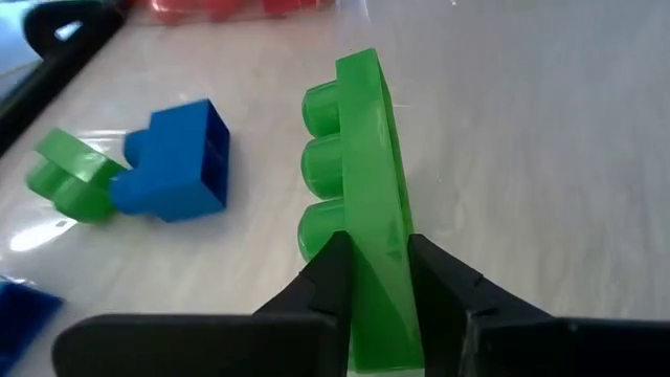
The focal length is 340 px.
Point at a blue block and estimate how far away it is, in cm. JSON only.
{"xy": [173, 187], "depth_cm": 17.5}
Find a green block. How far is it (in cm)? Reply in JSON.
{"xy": [70, 176], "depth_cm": 19.4}
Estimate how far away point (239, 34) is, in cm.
30.5
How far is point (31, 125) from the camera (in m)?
0.28
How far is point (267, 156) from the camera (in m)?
0.22
